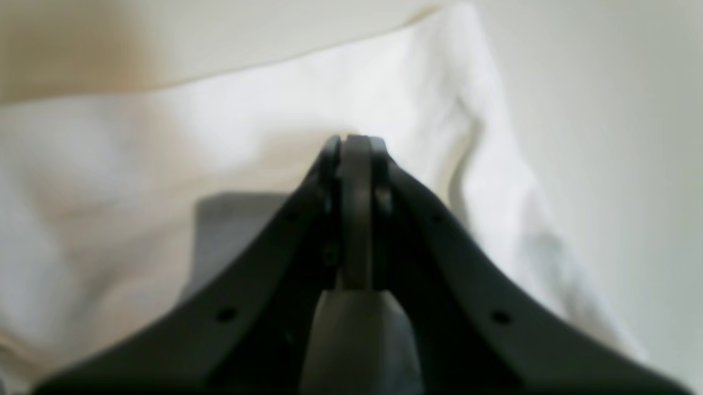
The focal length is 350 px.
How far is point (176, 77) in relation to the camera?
0.379ft

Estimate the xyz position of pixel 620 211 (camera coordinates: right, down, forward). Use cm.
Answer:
(10.0, 0.5, 12.8)

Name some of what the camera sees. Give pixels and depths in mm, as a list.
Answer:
- cloth [142,171]: 121 mm

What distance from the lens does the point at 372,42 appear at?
0.393 ft

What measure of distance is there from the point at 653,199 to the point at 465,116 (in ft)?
0.261

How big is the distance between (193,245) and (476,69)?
4.44 inches

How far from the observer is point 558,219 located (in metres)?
0.125

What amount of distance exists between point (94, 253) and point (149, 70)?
0.063 meters

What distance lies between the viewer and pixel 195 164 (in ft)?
0.401

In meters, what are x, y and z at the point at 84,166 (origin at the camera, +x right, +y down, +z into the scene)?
(-0.088, -0.010, 0.118)

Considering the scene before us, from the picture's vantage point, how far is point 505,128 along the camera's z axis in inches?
4.86

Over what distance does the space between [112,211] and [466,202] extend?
0.396ft

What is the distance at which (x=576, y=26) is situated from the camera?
0.125 m

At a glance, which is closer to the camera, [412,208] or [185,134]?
[412,208]

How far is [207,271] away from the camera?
11.5cm

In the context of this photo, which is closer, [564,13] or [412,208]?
[412,208]

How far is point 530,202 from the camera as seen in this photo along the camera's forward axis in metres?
0.122
